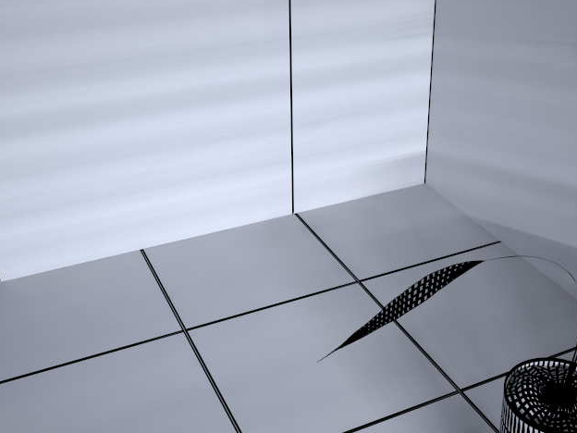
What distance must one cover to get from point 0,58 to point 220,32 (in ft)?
2.28

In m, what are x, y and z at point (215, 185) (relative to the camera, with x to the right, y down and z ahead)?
(-0.26, -0.11, 3.00)

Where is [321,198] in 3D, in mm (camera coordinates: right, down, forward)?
(130, -72, 3220)

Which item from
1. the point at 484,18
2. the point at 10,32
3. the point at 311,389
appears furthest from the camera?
the point at 484,18

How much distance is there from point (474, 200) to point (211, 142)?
102cm

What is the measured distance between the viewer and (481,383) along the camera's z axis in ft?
7.62

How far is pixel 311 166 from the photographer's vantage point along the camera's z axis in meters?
3.13

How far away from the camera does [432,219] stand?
3133mm

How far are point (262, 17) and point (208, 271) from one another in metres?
0.89

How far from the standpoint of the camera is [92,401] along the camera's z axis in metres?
2.32

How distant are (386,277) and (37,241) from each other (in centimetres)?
118

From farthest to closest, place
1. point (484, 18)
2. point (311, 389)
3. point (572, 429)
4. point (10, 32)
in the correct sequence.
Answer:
1. point (484, 18)
2. point (10, 32)
3. point (311, 389)
4. point (572, 429)

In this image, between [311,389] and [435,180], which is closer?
[311,389]

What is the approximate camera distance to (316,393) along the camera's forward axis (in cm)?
231

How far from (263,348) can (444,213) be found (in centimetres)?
105

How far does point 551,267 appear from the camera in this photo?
8.98 ft

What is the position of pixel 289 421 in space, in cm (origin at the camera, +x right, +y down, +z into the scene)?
(1, 54, 222)

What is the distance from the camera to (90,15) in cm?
254

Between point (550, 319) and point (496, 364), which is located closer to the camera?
point (496, 364)

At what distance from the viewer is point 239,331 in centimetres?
256

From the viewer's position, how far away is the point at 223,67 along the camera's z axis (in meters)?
2.80

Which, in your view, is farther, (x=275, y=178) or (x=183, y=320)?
(x=275, y=178)

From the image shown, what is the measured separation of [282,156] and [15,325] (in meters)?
1.08
